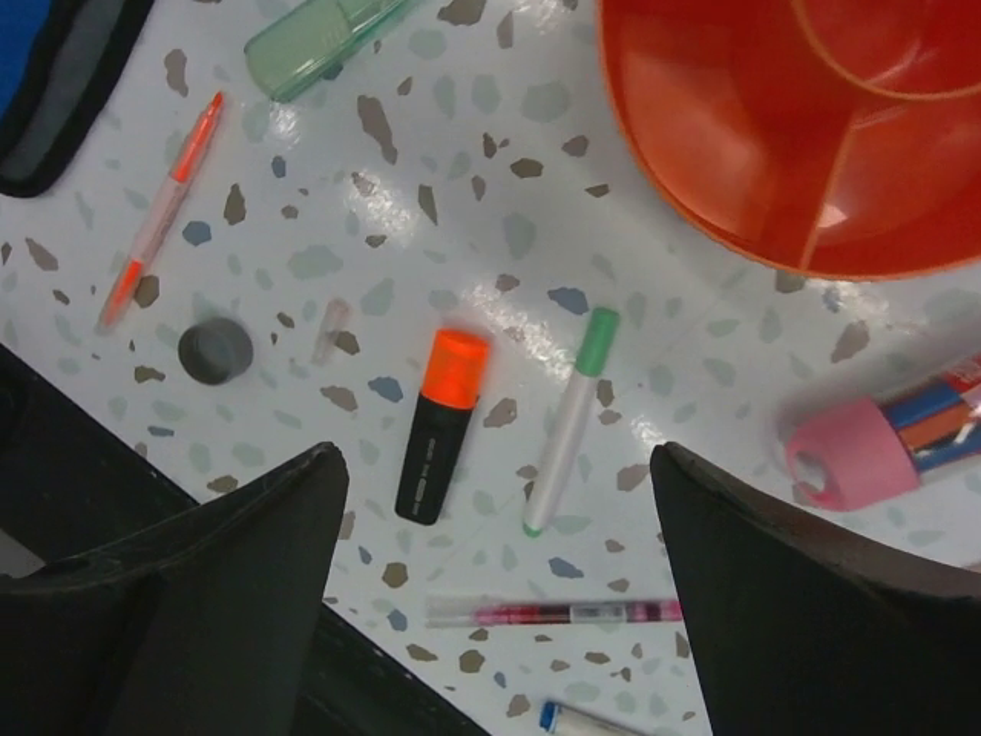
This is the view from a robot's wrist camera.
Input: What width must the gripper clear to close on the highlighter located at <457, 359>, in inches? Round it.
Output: ~1 in.
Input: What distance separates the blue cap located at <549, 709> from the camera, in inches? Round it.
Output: ~14 in.
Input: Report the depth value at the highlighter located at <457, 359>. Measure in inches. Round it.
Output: ~11 in.
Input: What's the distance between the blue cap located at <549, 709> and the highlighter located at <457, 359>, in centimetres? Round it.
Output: ~22 cm.
